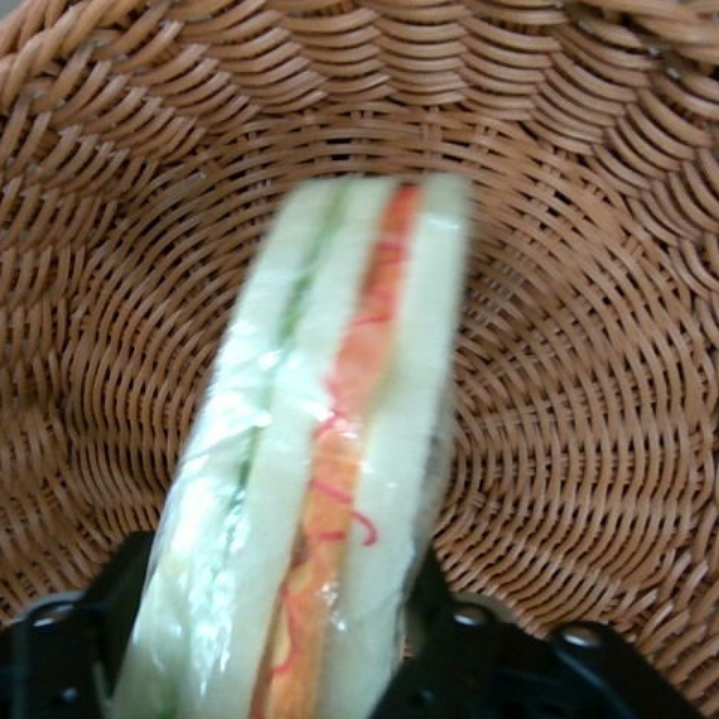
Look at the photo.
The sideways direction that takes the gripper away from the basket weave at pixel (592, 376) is left.
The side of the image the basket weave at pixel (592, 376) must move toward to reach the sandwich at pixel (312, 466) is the left.
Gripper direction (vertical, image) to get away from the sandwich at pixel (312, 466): down.
